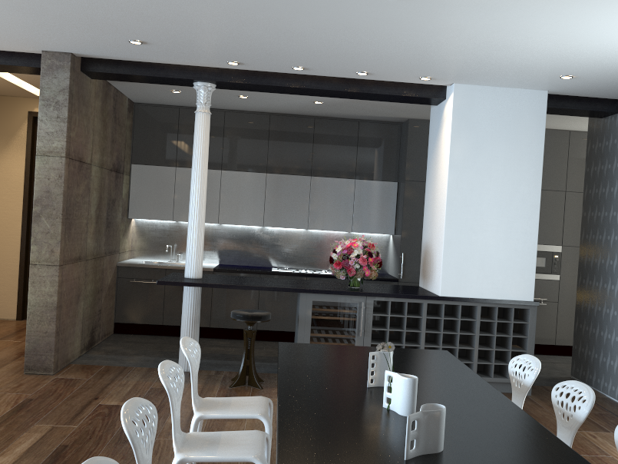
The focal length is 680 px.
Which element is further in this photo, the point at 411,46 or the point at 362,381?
the point at 411,46

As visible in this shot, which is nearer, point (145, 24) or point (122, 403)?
point (145, 24)

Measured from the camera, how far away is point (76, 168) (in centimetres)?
672

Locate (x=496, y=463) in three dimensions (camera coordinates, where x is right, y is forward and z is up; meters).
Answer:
(0.70, 2.51, -0.86)

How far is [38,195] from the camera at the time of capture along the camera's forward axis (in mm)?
6375

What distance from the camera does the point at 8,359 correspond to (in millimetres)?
6937

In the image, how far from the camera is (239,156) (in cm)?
912

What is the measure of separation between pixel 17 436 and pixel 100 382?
1553 millimetres

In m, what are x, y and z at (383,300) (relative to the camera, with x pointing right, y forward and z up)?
(0.72, 6.59, -0.67)

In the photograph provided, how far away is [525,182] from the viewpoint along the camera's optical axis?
6583mm

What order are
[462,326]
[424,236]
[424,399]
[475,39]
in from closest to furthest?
[424,399] → [475,39] → [462,326] → [424,236]

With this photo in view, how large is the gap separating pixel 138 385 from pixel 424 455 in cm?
421

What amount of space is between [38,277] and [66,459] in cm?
250

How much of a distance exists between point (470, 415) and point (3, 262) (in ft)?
25.6

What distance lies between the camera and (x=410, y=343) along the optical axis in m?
6.67

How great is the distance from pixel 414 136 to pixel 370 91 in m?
2.16

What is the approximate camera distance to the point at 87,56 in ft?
21.2

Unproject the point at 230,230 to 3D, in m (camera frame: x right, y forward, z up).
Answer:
(-1.09, 9.50, 0.03)

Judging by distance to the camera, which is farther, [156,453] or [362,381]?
[156,453]

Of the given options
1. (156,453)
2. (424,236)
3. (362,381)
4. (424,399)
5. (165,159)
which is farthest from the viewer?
(165,159)

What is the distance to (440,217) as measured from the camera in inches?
266

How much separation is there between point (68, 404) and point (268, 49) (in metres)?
3.32

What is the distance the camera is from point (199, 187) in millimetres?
6856
